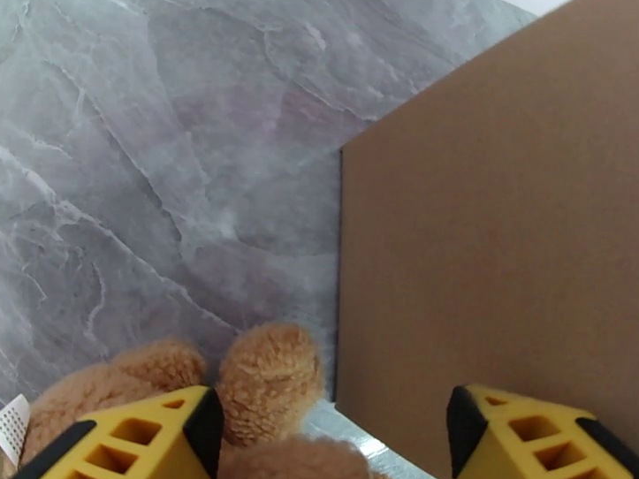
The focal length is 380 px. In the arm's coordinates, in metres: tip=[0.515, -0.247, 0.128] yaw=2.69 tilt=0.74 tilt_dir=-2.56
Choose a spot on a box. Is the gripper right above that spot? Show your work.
Box: at (448, 284)
Where the gripper would land: (262, 344)
Error right in the picture ≈ 0.048 m
Error up in the picture ≈ 0.031 m
Picture right, in the arm's axes = (cos(yaw), sin(yaw)) = (cos(2.69), sin(2.69)) = (-0.900, 0.436)
Picture up, in the arm's axes = (-sin(yaw), cos(yaw)) = (-0.436, -0.900)
Move = error right × picture right + error up × picture up = 0.048 × (-0.900, 0.436) + 0.031 × (-0.436, -0.900) = (-0.057, -0.007) m
Target = tip + move = (0.515, -0.247) + (-0.057, -0.007) = (0.458, -0.254) m
Length of the move = √((-0.057)² + (-0.007)²) = 0.057 m
Lined up (within 0.02 m)? 0.057 ≥ 0.02, so no
